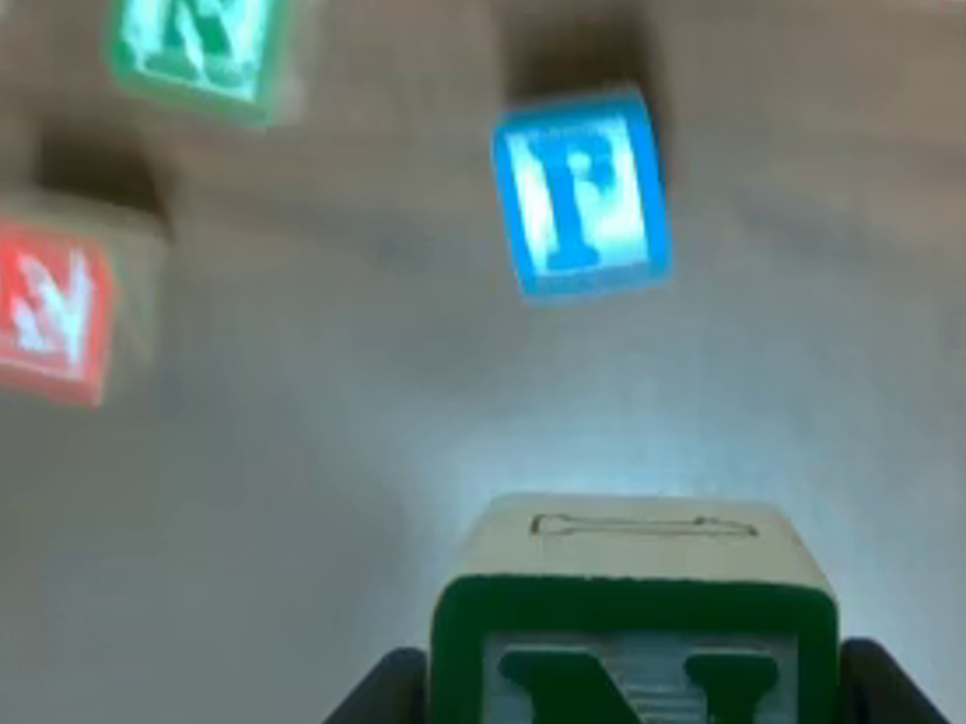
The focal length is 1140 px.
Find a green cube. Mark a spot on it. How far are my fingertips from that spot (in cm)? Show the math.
Where the fingertips would meet: pixel (598, 711), depth ≈ 9.5 cm
Green cube: pixel (638, 610), depth ≈ 8.1 cm
Ahead = object depth - fingertip depth = 8.1 - 9.5 = -1.4 cm
Right of the fingertips ≈ 0.3 cm
Down from the fingertips ≈ -1.2 cm
Total distance = sqrt(ahead^2 + right^2 + down^2) = sqrt((-1.4)^2 + 0.3^2 + (-1.2)^2) = 1.9 cm
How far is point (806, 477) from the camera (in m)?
0.261
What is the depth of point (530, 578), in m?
0.081
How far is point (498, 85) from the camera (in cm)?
23.9
